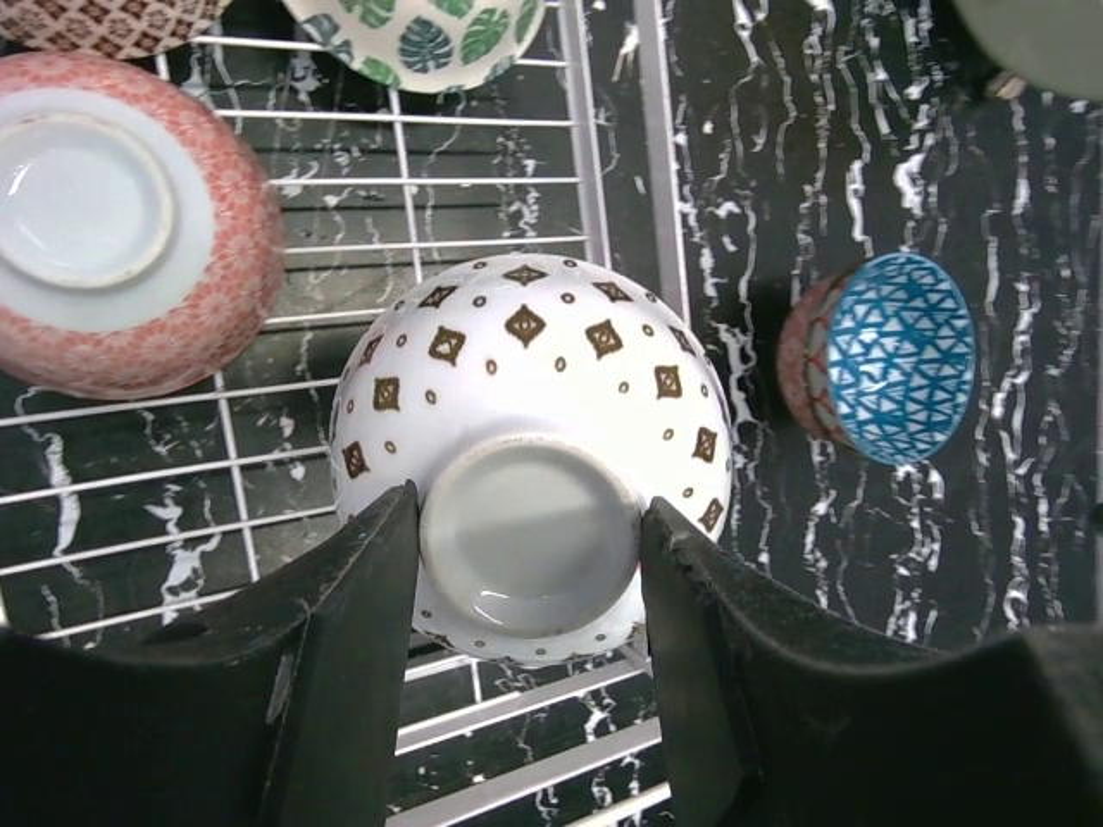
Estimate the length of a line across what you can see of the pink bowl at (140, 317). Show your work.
Real span ≈ 10.5 cm
Edges: (141, 71), (141, 397)
Apparent span = 397 - 71 = 326 px
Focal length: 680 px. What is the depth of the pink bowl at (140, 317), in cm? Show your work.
Depth = focal length · real span / apparent span = 680 · 10.5 / 326 = 21.9 cm
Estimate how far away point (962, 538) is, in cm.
52.1
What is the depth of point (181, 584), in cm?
29.8
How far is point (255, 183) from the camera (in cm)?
23.3
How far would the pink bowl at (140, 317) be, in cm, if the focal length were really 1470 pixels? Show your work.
Depth = focal length · real span / apparent span = 1470 · 10.5 / 326 = 47.3 cm
